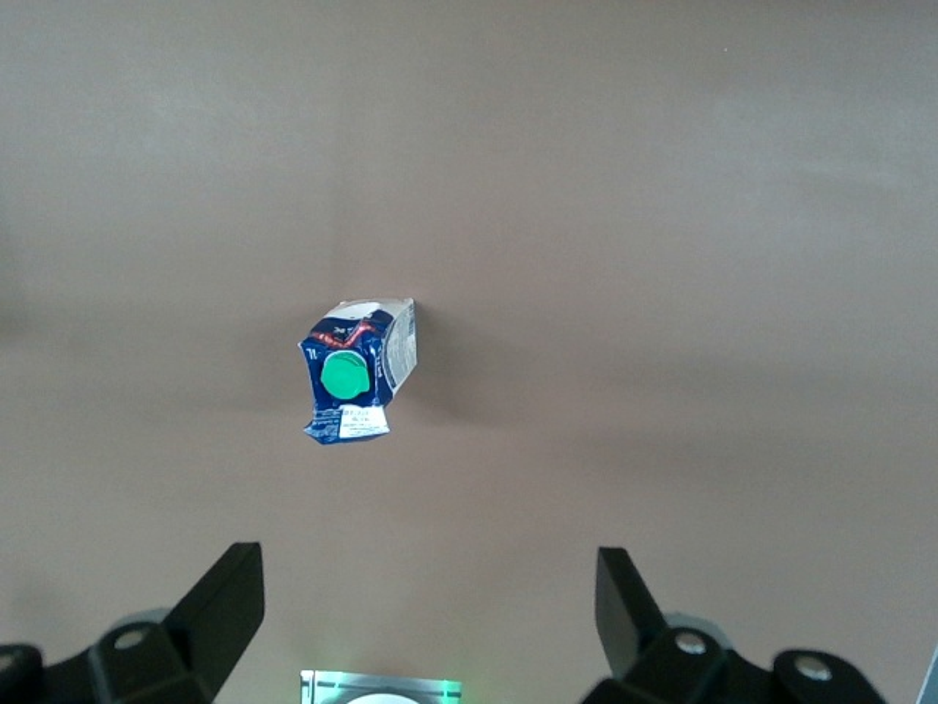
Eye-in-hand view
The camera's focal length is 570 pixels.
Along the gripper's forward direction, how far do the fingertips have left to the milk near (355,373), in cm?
23.4
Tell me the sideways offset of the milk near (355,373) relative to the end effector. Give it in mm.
left 68
